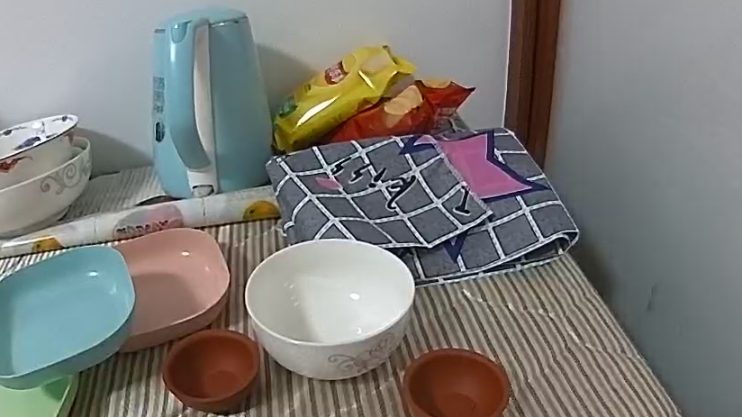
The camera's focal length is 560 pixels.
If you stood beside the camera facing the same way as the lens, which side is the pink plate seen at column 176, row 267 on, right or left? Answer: Left.
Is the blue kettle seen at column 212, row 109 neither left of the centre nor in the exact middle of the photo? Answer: No.
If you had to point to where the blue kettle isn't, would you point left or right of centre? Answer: Right.
